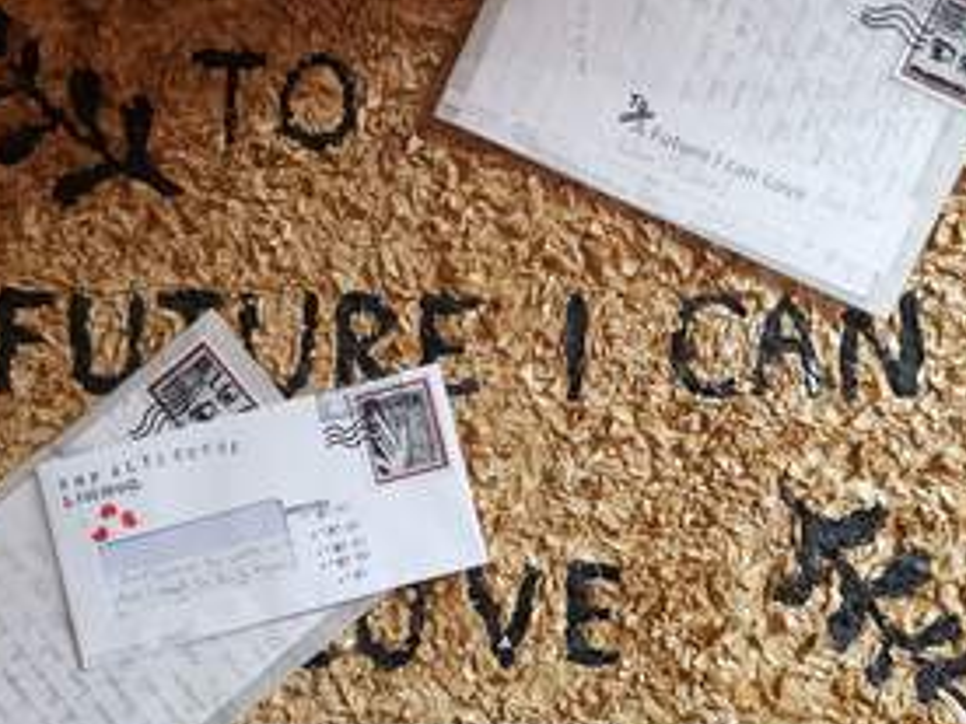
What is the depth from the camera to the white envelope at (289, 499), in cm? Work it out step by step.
Opposite edges: (57, 568), (466, 465)
True span across the view ≈ 22.1 cm
Apparent span = √((466 - 57)² + (568 - 465)²) = 422 px
Focal length ≈ 1150 px
Distance from the camera = focal length × true span / apparent span = 1150 × 22.1 / 422 = 60.2 cm
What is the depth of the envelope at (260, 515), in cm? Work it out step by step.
Opposite edges: (57, 569), (466, 463)
True span across the view ≈ 22.1 cm
Apparent span = √((466 - 57)² + (569 - 463)²) = 423 px
Distance from the camera = focal length × true span / apparent span = 1150 × 22.1 / 423 = 60.1 cm
